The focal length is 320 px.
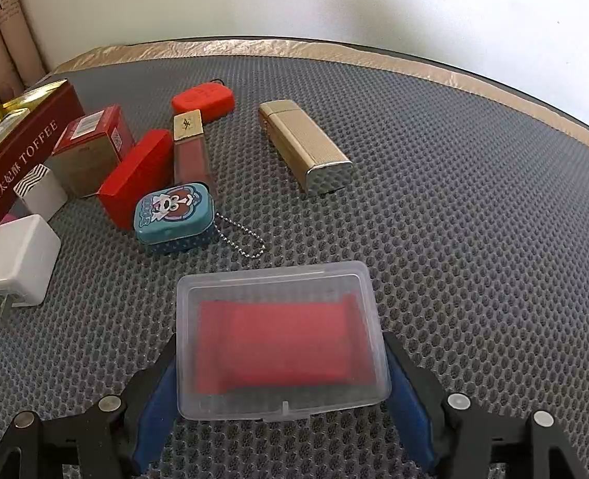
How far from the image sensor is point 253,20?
0.381 metres

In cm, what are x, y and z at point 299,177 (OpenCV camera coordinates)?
(0.3, -3.5, 18.0)

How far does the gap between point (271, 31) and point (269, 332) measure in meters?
0.437

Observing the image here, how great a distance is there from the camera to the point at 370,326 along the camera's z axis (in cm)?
9.7

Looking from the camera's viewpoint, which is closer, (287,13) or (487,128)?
(487,128)

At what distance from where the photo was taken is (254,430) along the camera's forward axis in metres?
0.111

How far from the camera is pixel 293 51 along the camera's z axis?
1.084 feet

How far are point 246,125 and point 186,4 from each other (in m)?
0.344

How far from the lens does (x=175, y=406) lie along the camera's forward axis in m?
0.082

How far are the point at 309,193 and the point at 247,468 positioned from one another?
143 millimetres

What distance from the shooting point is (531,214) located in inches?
6.96

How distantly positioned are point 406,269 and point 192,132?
151 mm

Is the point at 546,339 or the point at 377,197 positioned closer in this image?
the point at 546,339

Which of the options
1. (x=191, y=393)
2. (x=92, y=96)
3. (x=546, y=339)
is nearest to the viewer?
(x=191, y=393)

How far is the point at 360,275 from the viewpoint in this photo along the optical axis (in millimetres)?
106

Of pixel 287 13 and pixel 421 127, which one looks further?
pixel 287 13

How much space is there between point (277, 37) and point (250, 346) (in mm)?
442

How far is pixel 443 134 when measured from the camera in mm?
225

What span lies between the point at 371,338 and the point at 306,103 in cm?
21.6

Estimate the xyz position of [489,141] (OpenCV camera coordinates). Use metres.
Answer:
(0.162, -0.082, 0.221)

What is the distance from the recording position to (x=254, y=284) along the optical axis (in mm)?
103

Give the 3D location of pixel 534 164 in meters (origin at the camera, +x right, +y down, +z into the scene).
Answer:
(0.202, -0.065, 0.208)

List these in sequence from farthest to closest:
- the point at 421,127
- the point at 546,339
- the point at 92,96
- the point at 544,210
the point at 92,96 > the point at 421,127 > the point at 544,210 > the point at 546,339
